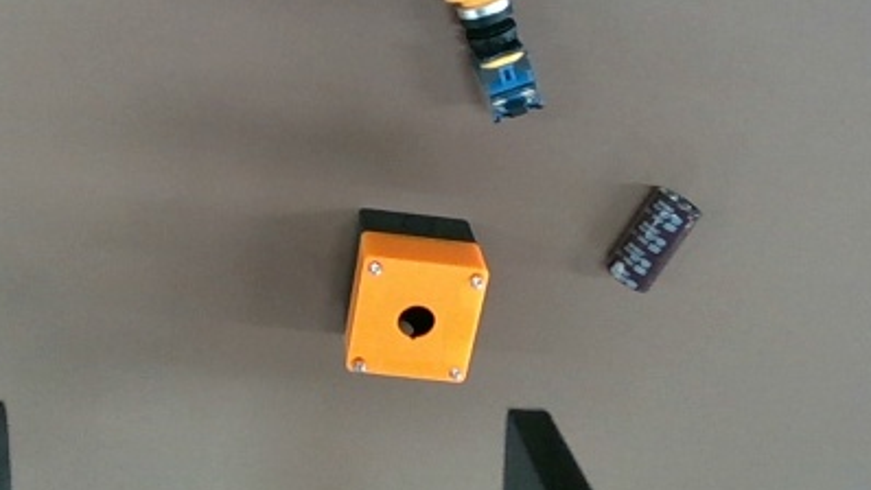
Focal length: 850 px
How far must the jaws travel forward to reach the level of the orange box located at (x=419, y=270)?
about 31.1 cm

If you want to line up with the orange box, is it a left or a right move?
right

